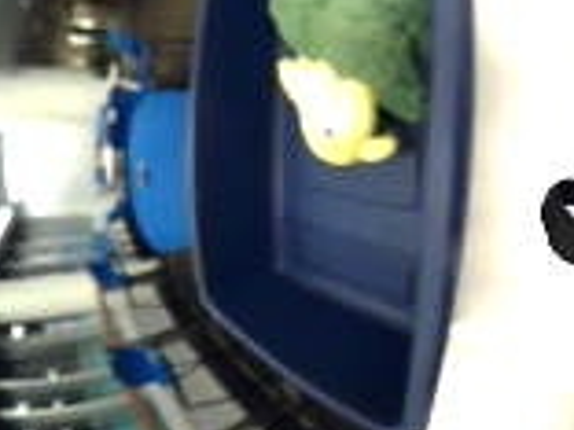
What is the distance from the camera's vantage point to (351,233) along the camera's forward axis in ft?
0.828

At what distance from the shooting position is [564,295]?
0.147 m

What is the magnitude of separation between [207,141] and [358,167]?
0.140 metres

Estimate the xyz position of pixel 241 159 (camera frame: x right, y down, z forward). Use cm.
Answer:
(-4.7, -5.3, 28.5)

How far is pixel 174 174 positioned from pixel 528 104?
73.7cm

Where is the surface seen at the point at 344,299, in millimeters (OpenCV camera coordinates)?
(50, 81, 272)

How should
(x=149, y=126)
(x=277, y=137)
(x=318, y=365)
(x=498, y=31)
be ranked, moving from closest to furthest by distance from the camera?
1. (x=498, y=31)
2. (x=318, y=365)
3. (x=277, y=137)
4. (x=149, y=126)

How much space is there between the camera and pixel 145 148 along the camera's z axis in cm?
75.1

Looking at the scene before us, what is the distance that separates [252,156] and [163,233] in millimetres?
558

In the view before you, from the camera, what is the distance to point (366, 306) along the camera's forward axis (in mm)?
255

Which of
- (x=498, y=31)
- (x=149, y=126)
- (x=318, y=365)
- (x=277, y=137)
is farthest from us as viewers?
(x=149, y=126)

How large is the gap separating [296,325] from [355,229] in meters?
0.097

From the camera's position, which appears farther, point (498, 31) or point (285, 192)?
point (285, 192)

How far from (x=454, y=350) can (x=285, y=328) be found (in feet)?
0.469

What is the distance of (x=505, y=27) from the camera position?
12.7 cm

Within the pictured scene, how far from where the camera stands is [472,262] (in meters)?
0.194

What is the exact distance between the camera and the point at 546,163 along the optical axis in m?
0.138

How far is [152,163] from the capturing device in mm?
740

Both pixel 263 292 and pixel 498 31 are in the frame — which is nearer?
pixel 498 31

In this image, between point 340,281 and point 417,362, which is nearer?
point 417,362

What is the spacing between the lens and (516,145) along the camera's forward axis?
149 millimetres

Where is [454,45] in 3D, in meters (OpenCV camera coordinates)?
(0.068, -0.065, 0.088)

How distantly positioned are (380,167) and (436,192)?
0.108 meters
